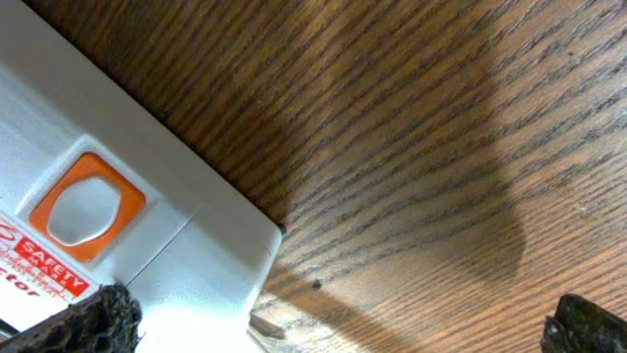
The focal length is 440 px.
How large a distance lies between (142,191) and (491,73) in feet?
0.237

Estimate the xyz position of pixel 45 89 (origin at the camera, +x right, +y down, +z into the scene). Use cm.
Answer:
(-5.0, -1.6, 8.5)

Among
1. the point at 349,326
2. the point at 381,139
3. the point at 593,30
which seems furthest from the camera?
the point at 349,326

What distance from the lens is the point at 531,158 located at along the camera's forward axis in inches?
3.43

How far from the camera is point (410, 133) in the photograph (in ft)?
0.298

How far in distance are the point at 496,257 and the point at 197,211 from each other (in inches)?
2.71

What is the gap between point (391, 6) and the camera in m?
0.078

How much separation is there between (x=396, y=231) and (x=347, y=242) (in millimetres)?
13

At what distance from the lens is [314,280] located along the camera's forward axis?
0.395ft

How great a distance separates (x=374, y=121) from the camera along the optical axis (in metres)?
0.091

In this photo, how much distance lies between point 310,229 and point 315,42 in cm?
4.7

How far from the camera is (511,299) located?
0.108 m

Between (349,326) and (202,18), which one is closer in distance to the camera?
(202,18)

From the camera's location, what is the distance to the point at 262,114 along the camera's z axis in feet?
0.319

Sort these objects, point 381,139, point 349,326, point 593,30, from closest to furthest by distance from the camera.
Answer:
point 593,30, point 381,139, point 349,326

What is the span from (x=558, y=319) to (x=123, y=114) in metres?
0.102

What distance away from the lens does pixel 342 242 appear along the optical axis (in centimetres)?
11.1

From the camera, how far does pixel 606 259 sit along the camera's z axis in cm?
9.5

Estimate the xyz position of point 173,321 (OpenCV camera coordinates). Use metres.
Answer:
(-0.031, 0.032, 0.101)

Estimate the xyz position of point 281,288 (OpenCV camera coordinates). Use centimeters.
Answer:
(-0.9, 3.1, 12.5)

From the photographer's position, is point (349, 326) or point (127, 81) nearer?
point (127, 81)

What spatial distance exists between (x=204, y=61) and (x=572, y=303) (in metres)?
0.090
